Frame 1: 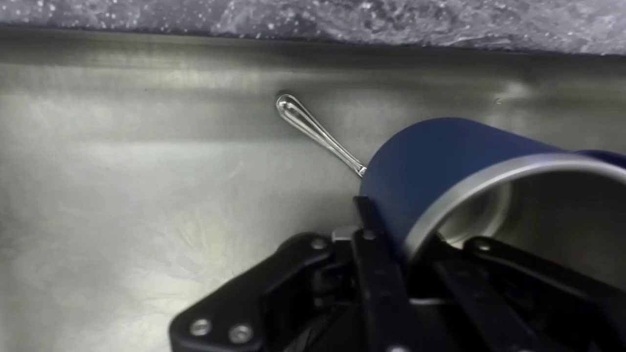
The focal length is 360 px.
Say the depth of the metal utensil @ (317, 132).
It's 32.5 cm away.
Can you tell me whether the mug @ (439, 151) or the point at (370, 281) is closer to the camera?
The point at (370, 281) is in front.
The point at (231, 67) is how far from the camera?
Maybe 29.8 cm.
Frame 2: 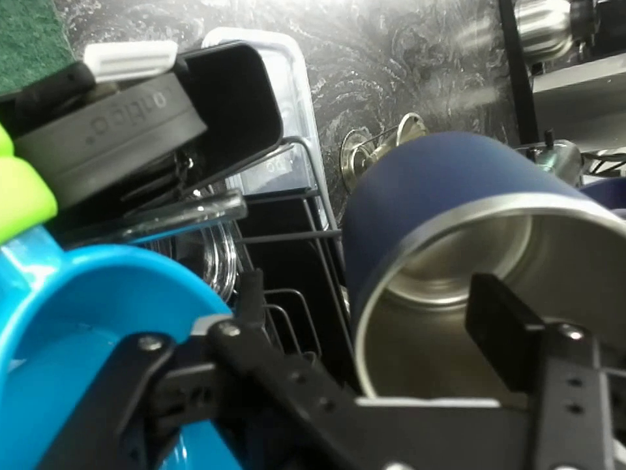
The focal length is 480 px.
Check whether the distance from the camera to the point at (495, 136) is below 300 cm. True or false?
true
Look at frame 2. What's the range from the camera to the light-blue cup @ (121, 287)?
16.5 cm or so.
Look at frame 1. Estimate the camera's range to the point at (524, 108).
Somewhere near 35.0 cm.
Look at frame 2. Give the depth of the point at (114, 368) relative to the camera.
The depth is 10.0 cm.
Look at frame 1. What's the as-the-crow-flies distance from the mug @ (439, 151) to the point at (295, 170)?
approx 20.9 cm
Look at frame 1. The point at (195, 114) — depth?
Maybe 30.3 cm.
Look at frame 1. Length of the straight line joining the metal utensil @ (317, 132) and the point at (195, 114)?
Looks like 10.7 cm.
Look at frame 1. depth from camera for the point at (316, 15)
It's about 17.2 cm away.
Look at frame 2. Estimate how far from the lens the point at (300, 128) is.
Roughly 55.2 cm.
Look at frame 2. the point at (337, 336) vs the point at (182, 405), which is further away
The farther one is the point at (337, 336).
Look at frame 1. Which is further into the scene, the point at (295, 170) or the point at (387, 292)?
That's the point at (295, 170).
